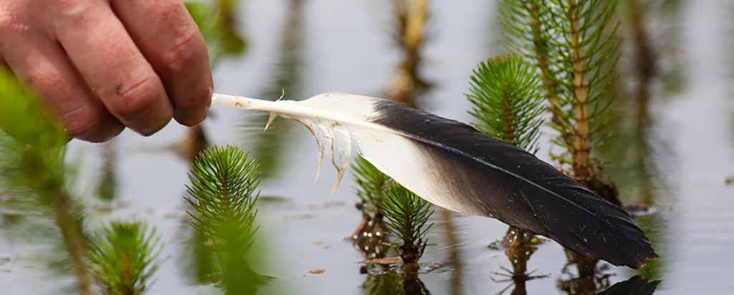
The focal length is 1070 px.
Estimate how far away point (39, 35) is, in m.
0.29
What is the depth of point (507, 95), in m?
0.39
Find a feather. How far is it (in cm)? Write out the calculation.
Location: (461, 170)
Endpoints: (216, 97), (656, 255)
Apparent span = √((656 - 216)² + (255 - 97)²) = 468 px
Actual span ≈ 16.0 cm
Distance = focal length × actual span / apparent span = 1070 × 16.0 / 468 = 36.6 cm
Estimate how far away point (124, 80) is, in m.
0.29
